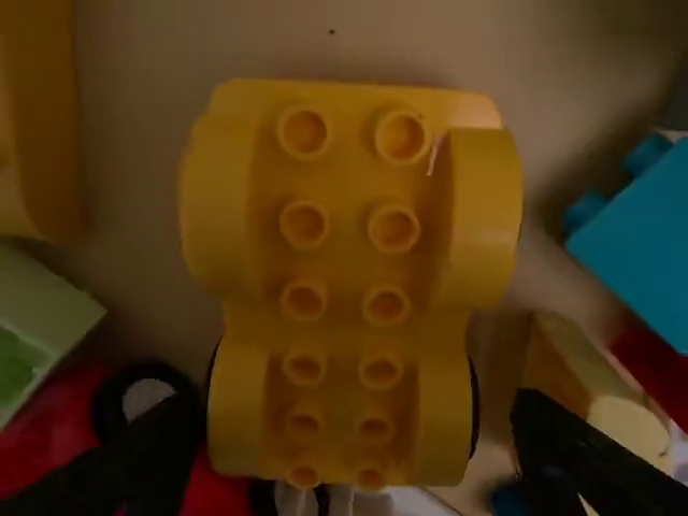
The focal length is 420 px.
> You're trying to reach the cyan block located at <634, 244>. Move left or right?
right
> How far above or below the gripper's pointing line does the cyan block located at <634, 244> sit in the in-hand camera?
up 4.0 cm
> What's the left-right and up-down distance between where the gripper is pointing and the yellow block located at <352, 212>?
left 0.1 cm / up 4.8 cm
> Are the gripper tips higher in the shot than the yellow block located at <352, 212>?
no
